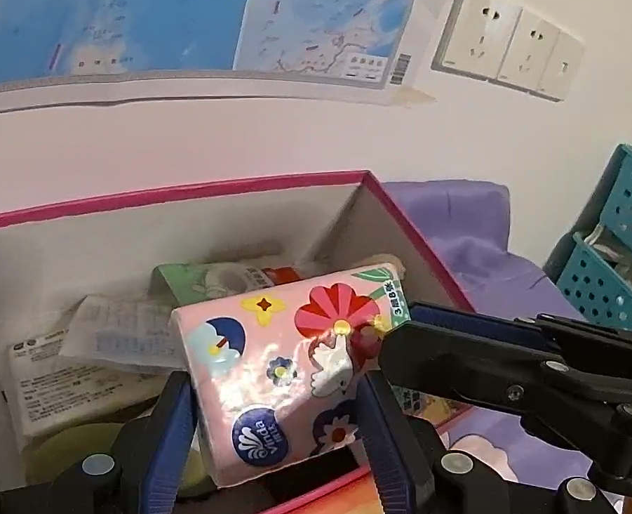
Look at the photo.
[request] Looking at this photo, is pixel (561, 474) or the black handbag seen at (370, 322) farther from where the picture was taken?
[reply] black handbag not visible
